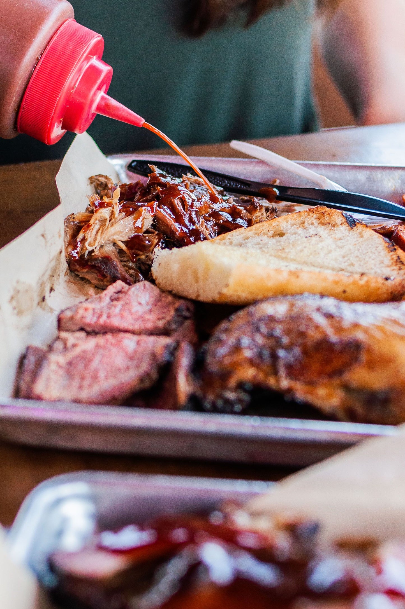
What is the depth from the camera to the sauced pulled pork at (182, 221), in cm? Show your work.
Edges: (65, 246), (275, 210)
Physical span across the line of sight ≈ 9.1 cm
Span in the image = √((275 − 65)² + (246 − 210)²) = 213 px
Focal length ≈ 1000 px
Distance = focal length × physical span / span in the image = 1000 × 9.1 / 213 = 42.7 cm
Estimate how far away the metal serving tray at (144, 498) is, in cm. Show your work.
Edges: (43, 585), (268, 483)
Physical span across the line of sight ≈ 7.4 cm
Span in the image = √((268 − 43)² + (585 − 483)²) = 247 px
Distance = focal length × physical span / span in the image = 1000 × 7.4 / 247 = 30.0 cm
